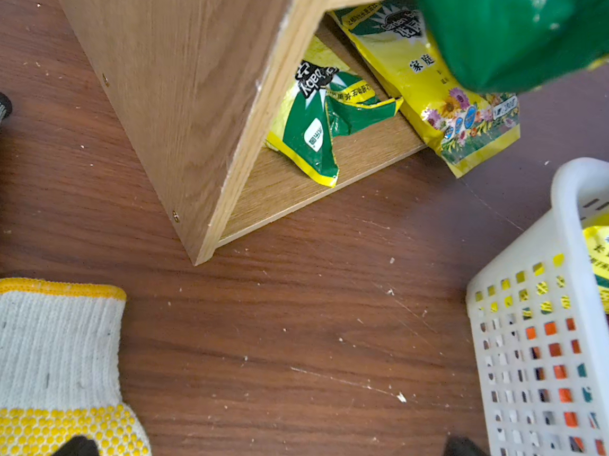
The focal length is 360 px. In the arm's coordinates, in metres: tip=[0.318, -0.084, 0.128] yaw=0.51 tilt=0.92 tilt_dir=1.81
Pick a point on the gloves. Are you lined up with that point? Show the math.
Gloves: pixel (42, 365)
Spot straight below the gripper: (197, 415)
Gap right in the image: about -0.078 m
Gap up in the image: about 0.022 m
Image right, in the arm's axes = (cos(yaw), sin(yaw)) = (cos(0.51), sin(0.51)) = (0.873, 0.488)
Image up, in the arm's axes = (-sin(yaw), cos(yaw)) = (-0.488, 0.873)
Move = gap right * image right + gap up * image up = -0.078 * (0.873, 0.488) + 0.022 * (-0.488, 0.873) = (-0.079, -0.019) m
Goal = tip + move = (0.318, -0.084) + (-0.079, -0.019) = (0.239, -0.103) m
Distance to move = sqrt((-0.079)^2 + (-0.019)^2) = 0.081 m
Lined up (within 0.02 m)? 0.081 >= 0.02, so no
